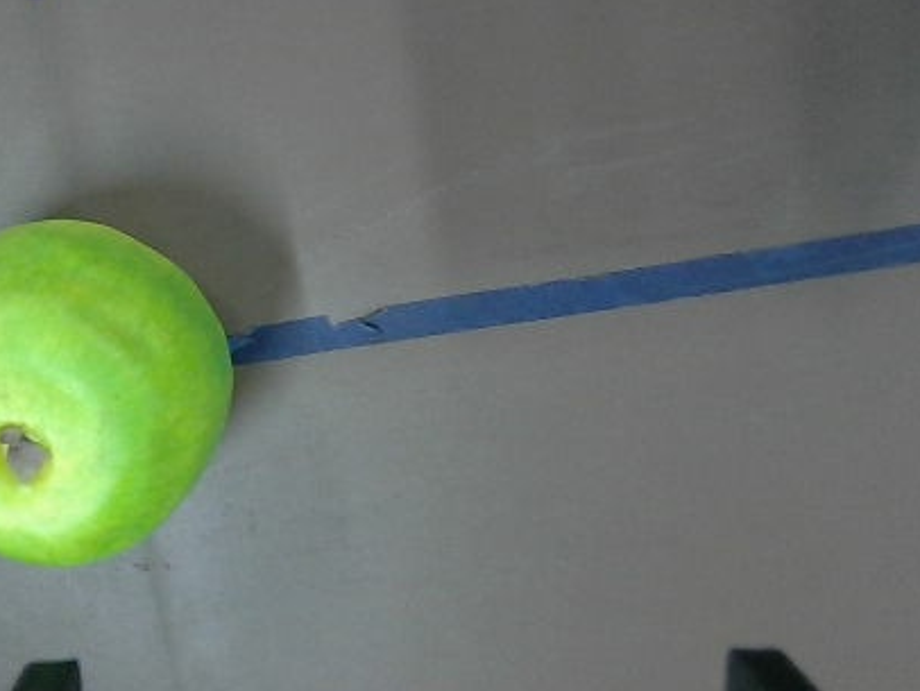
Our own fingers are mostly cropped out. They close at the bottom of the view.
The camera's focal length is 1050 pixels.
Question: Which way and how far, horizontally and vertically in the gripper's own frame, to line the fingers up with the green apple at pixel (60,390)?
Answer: 6.8cm to the left and 3.3cm up

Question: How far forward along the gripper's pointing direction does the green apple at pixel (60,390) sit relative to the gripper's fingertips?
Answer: 6.7cm

